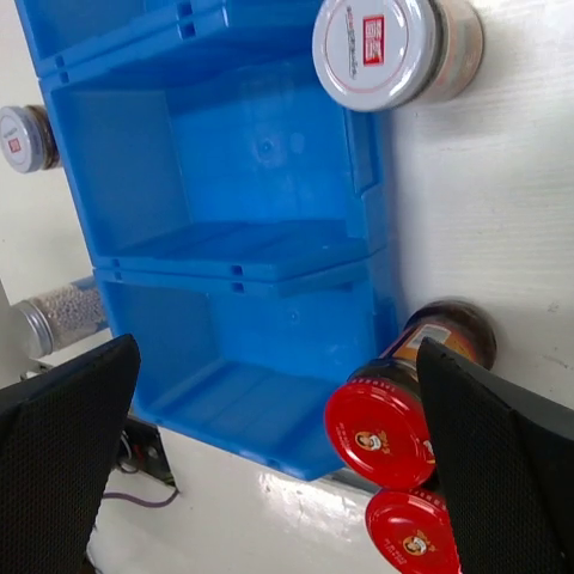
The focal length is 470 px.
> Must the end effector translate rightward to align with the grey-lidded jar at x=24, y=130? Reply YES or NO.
NO
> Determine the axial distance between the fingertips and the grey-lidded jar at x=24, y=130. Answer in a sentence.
Along the tool axis, the grey-lidded jar at x=24, y=130 sits beyond the tool tip by 30.0 centimeters.
